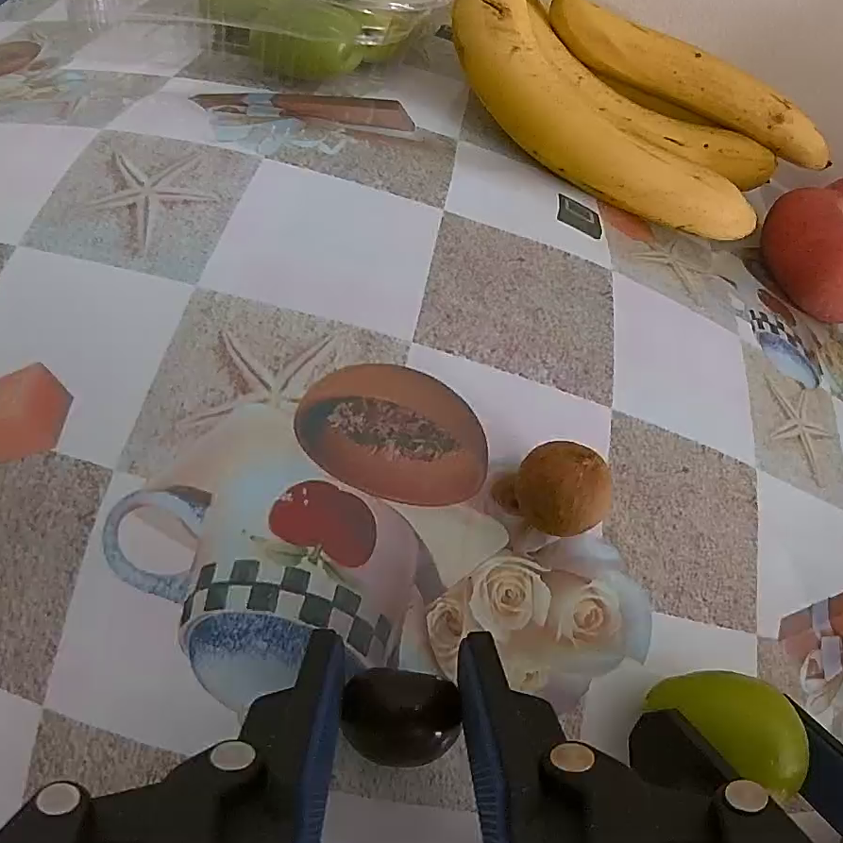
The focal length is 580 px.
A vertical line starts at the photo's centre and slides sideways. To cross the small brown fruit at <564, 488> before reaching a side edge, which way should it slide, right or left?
Right

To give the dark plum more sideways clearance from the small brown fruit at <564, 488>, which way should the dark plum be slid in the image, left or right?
Left

